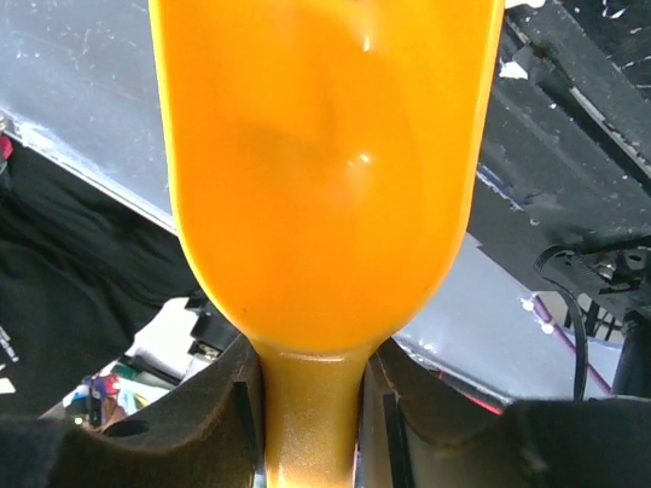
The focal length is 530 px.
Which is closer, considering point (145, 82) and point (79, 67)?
point (145, 82)

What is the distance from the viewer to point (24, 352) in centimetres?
91.9

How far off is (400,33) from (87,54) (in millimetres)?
333

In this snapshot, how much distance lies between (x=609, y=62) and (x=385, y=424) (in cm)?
17.6

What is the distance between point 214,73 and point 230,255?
0.120 feet

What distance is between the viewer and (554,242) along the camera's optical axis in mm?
319

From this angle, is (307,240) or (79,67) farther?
(79,67)

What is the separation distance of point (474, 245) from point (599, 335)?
125mm

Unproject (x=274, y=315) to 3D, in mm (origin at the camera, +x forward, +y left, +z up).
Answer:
(112, 11, -15)

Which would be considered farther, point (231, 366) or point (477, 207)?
point (477, 207)

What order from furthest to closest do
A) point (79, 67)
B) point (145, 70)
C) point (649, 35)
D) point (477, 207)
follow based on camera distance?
1. point (79, 67)
2. point (145, 70)
3. point (477, 207)
4. point (649, 35)

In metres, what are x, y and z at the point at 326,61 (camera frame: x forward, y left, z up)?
(0.098, 0.000, 0.034)

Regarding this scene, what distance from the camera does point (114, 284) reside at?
985 mm

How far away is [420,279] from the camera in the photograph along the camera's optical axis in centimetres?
10.9

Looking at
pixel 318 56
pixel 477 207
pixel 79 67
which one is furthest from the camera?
pixel 79 67

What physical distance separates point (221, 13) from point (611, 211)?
0.805ft

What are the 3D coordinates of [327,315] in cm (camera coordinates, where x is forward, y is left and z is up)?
(11.1, 0.0, -1.5)

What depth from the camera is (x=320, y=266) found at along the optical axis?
111mm

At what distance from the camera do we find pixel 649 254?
0.946ft

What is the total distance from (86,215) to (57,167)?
0.13 m

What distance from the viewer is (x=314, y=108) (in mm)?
101

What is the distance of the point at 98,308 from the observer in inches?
38.39

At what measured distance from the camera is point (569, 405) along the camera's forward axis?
0.03m
